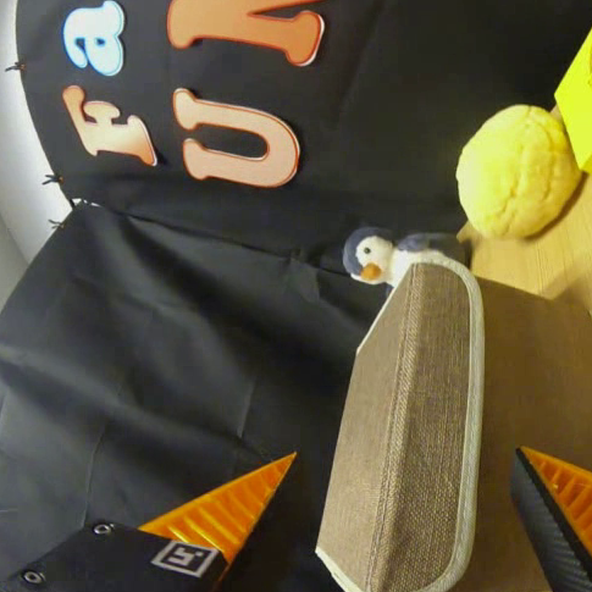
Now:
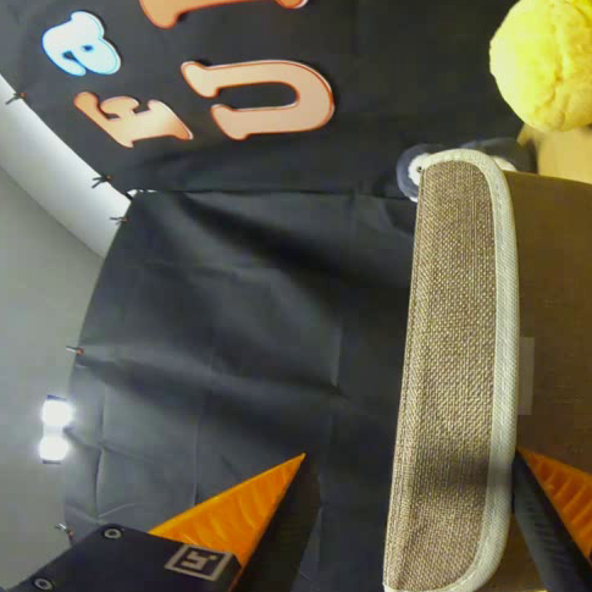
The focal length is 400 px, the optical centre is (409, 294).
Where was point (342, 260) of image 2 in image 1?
[261, 316]
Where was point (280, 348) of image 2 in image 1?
[185, 390]
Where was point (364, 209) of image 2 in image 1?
[296, 274]
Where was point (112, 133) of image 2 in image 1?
[83, 136]
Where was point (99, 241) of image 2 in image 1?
[30, 241]
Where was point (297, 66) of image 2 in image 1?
[277, 122]
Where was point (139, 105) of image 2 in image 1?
[119, 116]
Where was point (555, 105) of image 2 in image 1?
[504, 217]
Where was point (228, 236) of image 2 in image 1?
[159, 269]
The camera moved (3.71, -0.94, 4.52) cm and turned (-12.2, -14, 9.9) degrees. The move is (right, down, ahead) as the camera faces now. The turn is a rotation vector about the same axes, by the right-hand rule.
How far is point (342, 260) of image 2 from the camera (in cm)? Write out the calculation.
Same point in image 1: (261, 316)
Lens distortion: too large to triangulate
Depth ≈ 105.1 cm
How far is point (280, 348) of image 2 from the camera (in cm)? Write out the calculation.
Same point in image 1: (185, 390)
Lens distortion: too large to triangulate
Depth ≈ 96.1 cm
